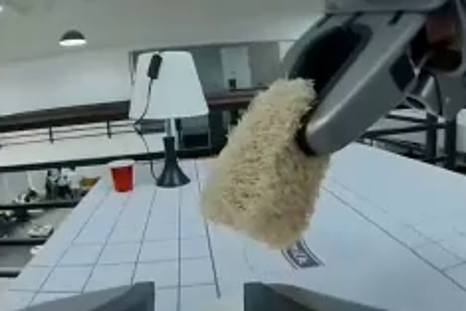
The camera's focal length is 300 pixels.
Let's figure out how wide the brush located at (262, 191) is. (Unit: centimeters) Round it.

About 6cm.

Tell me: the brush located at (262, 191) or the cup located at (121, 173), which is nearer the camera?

The brush, it seems.

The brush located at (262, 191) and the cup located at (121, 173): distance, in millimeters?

Estimated: 685mm.

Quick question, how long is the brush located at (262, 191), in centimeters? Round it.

It's about 9cm long.

